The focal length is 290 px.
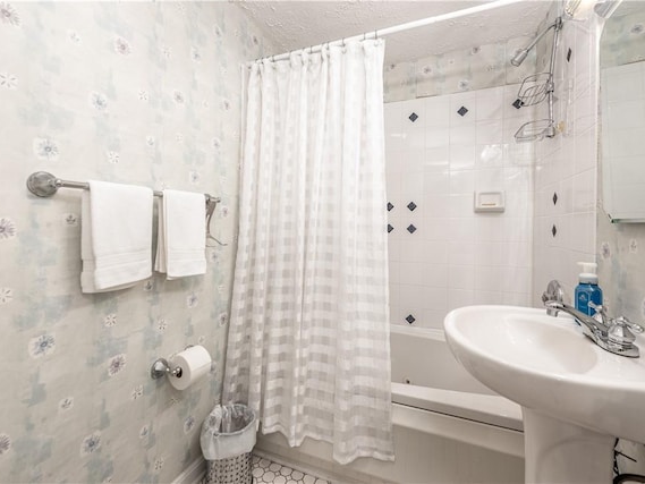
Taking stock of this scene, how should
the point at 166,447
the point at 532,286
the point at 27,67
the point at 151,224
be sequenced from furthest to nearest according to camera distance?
1. the point at 532,286
2. the point at 166,447
3. the point at 151,224
4. the point at 27,67

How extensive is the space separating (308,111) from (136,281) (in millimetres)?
1034

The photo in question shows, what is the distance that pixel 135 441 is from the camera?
1.04 m

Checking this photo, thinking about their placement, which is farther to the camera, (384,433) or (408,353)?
(408,353)

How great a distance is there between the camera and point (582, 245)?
1.14 metres

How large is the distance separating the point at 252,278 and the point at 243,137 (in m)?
0.74

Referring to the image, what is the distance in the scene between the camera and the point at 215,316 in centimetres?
140

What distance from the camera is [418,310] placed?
1959 mm

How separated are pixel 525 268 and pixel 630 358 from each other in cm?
121

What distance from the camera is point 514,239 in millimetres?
1773

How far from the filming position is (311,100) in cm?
139

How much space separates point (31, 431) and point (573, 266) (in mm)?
1933

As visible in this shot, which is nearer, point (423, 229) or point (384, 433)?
point (384, 433)

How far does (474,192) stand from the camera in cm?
183

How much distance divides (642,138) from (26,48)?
164 cm

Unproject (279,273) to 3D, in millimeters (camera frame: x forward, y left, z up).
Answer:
(1376, 208, -152)

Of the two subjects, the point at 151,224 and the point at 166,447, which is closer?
the point at 151,224

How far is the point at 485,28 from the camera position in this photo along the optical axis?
1.65 meters

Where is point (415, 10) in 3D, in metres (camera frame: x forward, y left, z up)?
(1.51, -0.48, 1.21)

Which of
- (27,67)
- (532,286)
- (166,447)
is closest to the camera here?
(27,67)

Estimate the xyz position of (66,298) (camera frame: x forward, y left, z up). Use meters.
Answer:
(0.83, 0.75, -0.17)

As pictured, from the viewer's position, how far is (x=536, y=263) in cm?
168

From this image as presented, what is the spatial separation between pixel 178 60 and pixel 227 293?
104 centimetres
